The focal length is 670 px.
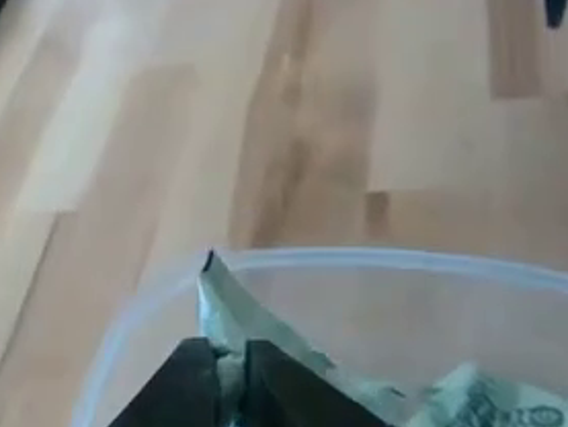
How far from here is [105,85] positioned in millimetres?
358

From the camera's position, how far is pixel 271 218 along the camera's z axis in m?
0.270

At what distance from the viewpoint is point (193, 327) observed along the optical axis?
0.804 ft

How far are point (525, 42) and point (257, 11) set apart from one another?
135 mm

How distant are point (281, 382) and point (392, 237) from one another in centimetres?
16.8

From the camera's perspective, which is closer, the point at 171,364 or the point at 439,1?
the point at 171,364

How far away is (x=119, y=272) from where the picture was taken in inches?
10.68

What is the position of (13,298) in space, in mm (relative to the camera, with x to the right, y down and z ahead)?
(-119, 37, 277)

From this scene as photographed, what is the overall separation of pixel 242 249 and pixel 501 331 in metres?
0.097

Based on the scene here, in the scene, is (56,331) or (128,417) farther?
(56,331)

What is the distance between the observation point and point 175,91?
33.7 cm

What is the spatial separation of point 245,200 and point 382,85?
79 mm

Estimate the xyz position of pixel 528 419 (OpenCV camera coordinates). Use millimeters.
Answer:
(64, 55, 187)

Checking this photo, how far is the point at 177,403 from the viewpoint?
0.078m

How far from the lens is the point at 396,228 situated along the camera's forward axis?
25.1 centimetres

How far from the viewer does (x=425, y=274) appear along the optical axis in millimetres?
237

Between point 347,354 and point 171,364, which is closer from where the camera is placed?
point 171,364
